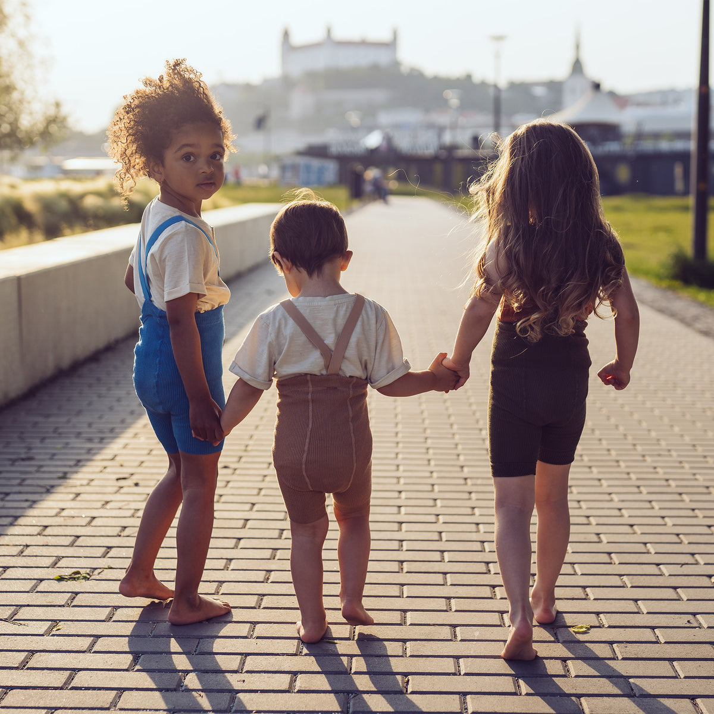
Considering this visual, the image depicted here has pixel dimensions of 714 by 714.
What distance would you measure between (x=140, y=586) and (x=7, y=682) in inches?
22.4

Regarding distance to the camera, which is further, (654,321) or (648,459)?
(654,321)

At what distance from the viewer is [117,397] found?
6605mm

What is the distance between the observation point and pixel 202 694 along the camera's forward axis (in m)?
2.64

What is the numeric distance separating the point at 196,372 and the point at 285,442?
0.35 meters

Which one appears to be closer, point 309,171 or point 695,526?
point 695,526

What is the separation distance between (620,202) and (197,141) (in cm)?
5637

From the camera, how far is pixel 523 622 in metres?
2.79

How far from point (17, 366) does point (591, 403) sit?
421 centimetres

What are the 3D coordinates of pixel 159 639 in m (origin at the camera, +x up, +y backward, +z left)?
(-0.93, -2.97, 0.65)

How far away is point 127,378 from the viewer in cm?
728

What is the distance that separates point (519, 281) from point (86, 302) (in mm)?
5737

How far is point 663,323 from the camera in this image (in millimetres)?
10711

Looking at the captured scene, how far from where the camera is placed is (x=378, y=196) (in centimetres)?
4669

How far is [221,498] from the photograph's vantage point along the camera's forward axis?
446cm

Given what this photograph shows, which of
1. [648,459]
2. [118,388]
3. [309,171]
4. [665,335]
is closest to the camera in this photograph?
[648,459]

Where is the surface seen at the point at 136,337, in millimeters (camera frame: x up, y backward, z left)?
(197, -9164, 2243)

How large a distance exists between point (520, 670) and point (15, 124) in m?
30.3

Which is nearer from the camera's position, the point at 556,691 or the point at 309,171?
the point at 556,691

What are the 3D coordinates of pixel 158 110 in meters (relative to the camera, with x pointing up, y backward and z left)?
(0.79, -2.87, 0.63)

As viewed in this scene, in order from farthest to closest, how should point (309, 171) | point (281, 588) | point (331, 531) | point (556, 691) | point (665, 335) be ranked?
1. point (309, 171)
2. point (665, 335)
3. point (331, 531)
4. point (281, 588)
5. point (556, 691)

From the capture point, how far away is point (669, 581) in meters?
3.53

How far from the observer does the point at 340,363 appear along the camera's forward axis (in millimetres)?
2721
